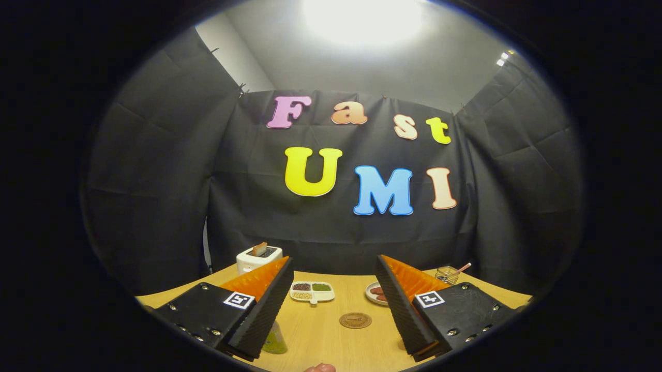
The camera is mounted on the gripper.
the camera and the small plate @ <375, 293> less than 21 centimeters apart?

No

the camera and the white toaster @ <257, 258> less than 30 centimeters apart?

No

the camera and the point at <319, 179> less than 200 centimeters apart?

Yes

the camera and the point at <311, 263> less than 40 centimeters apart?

No

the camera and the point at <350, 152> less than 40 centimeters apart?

No

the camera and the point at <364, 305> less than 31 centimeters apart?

No

